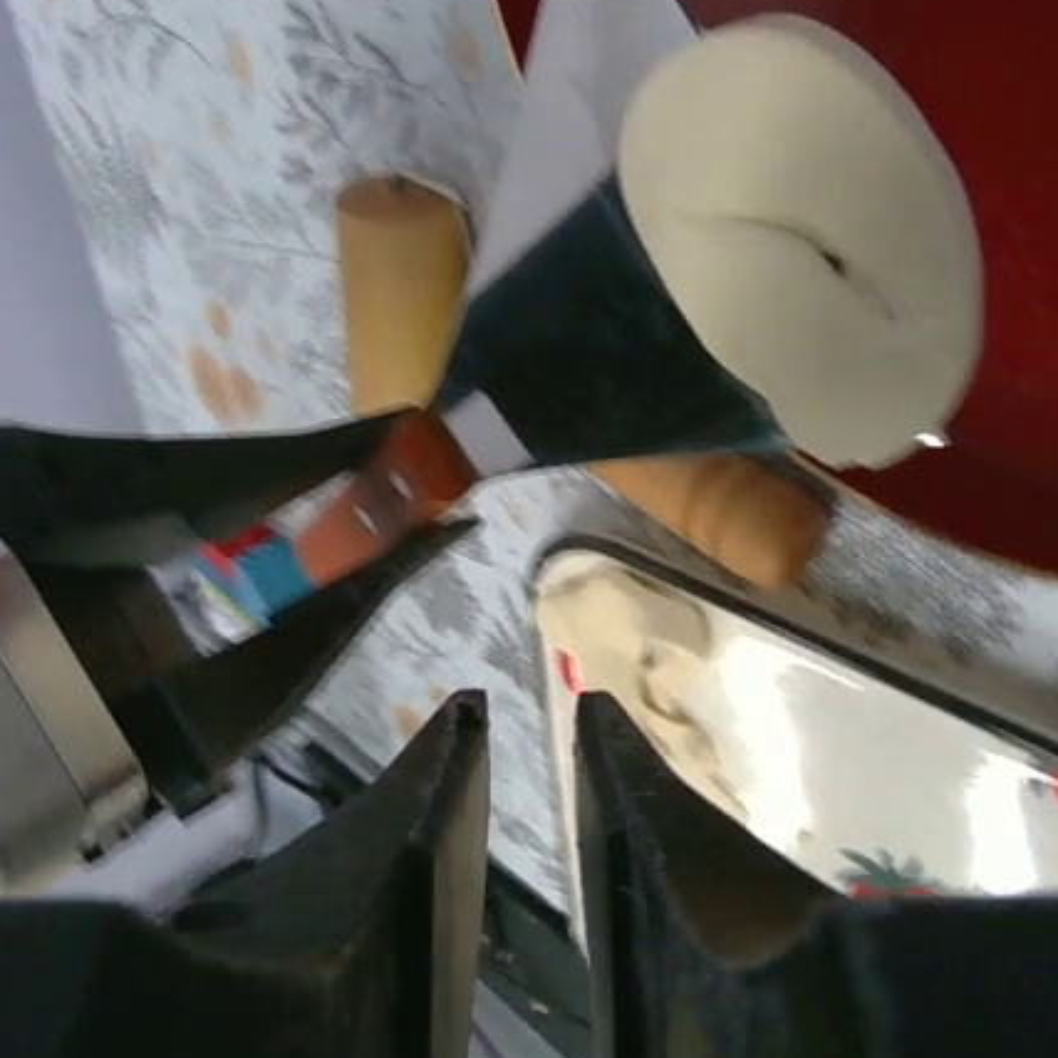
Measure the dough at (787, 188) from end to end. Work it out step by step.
True size ≈ 5.5 cm
Edge pixels: (702, 39), (928, 434)
Size in the image = √((928 − 702)² + (434 − 39)²) = 455 px
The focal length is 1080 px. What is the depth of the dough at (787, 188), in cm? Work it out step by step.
Depth = focal length × true size ÷ size in the image = 1080 × 5.5 ÷ 455 = 13.1 cm
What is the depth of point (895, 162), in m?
0.117
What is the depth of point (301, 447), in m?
0.243
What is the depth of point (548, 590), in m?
0.392
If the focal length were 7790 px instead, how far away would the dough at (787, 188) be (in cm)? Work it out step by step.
Depth = focal length × true size ÷ size in the image = 7790 × 5.5 ÷ 455 = 94.2 cm
